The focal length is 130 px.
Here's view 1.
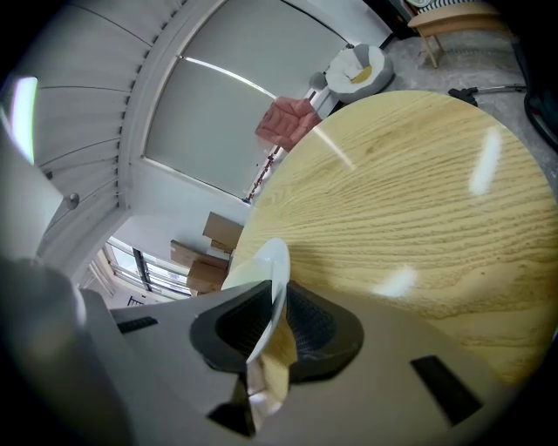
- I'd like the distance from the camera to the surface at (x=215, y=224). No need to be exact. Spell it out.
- Two hundred thirty-one centimetres
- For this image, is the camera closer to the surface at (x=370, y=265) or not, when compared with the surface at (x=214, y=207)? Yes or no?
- Yes
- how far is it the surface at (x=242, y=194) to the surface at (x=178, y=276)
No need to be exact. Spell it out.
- Three hundred eighty-three centimetres
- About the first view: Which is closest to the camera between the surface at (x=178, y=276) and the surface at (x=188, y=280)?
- The surface at (x=188, y=280)
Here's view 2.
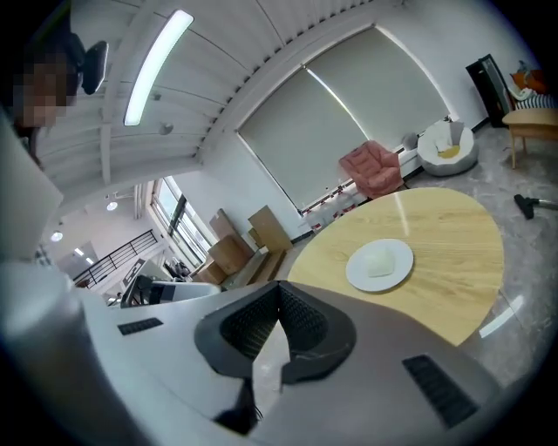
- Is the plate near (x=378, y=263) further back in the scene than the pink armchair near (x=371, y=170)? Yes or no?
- No
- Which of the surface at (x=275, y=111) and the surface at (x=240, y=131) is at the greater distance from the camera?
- The surface at (x=240, y=131)
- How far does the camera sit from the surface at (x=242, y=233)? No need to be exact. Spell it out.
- Three hundred one centimetres
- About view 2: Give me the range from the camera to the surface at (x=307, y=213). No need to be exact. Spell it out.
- Two hundred eighteen centimetres
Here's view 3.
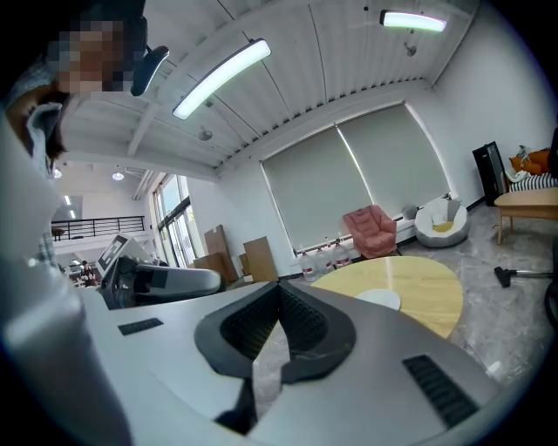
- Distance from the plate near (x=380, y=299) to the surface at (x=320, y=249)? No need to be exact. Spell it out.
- One hundred eighty-three centimetres
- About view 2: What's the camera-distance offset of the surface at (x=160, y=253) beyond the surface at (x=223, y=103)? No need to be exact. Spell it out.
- Three hundred centimetres
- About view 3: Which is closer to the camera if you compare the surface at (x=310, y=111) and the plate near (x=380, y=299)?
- The plate near (x=380, y=299)
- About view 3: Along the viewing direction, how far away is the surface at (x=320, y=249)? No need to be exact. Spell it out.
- Two hundred eight centimetres
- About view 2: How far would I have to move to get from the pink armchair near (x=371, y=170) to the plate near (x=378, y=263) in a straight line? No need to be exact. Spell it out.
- One hundred eighty-eight centimetres
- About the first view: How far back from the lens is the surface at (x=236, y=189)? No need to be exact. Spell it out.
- Two hundred fifteen centimetres
